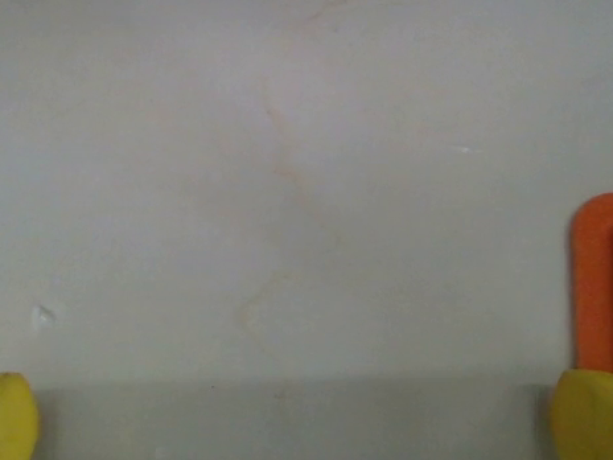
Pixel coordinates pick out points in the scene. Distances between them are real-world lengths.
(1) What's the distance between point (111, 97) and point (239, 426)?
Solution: Approx. 7 cm
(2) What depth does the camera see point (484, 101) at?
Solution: Approx. 10 cm
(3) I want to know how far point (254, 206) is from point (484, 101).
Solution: Approx. 5 cm
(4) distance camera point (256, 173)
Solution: Approx. 10 cm
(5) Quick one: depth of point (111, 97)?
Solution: Approx. 10 cm
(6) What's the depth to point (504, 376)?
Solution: Approx. 10 cm
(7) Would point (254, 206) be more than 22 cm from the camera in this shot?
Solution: No
